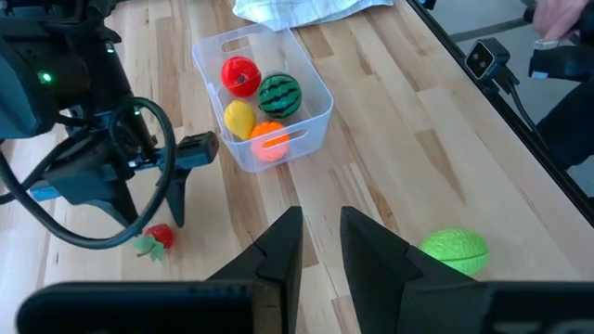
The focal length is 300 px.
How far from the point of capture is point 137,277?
346 mm

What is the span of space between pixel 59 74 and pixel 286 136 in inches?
8.27

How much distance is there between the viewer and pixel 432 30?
534 mm

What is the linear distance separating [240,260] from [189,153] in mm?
239

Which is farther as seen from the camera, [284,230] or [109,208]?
[109,208]

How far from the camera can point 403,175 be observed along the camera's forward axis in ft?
1.29

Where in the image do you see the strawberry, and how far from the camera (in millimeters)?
(160, 237), 347 millimeters

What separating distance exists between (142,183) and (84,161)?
172 mm

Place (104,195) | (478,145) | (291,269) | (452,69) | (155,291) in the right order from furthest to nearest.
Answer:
1. (452,69)
2. (478,145)
3. (104,195)
4. (291,269)
5. (155,291)

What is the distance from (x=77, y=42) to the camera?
0.715 ft

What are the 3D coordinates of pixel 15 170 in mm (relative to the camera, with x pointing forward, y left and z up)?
(422, 403, -1)

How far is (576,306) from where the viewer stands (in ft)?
0.12

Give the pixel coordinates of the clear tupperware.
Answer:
[316, 130]

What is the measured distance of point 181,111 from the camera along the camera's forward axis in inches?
18.24

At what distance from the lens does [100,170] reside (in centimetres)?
23.9

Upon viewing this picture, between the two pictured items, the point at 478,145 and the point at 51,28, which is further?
the point at 478,145

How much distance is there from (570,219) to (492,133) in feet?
0.46

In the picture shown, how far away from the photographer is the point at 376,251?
0.07 m

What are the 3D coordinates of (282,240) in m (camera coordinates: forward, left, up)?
(0.077, 0.004, -0.018)
